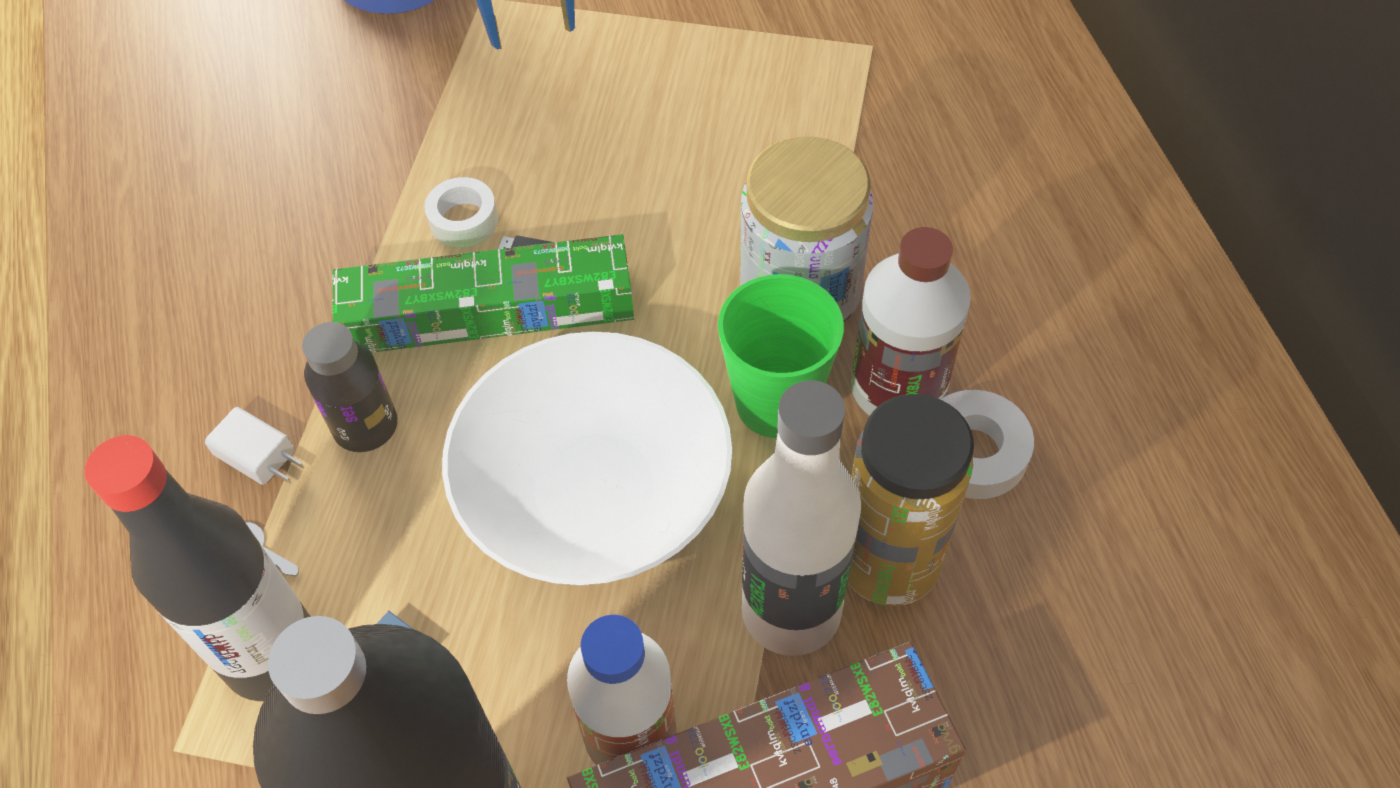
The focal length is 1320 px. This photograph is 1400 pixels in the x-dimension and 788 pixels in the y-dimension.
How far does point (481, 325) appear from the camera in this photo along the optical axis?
2.920 feet

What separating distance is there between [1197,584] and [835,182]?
0.33 metres

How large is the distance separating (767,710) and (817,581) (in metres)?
0.07

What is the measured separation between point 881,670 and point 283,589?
325mm

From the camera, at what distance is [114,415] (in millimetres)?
879

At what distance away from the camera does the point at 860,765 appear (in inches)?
26.31

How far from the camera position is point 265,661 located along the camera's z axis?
73.0 cm

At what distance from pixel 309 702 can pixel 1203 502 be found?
587mm

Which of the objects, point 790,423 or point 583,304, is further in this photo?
point 583,304

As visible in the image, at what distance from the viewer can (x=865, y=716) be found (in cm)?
68.2

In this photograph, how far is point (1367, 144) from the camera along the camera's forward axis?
837mm

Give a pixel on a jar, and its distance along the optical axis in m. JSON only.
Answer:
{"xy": [808, 217], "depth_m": 0.806}

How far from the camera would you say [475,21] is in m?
1.07

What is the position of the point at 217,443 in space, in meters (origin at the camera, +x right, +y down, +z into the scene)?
(-0.306, 0.031, 0.840)

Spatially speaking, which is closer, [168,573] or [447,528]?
[168,573]

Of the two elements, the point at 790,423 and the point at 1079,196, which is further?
the point at 1079,196

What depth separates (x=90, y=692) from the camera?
0.78 m

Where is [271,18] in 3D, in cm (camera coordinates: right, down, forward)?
(-34.8, -30.5, 107.7)
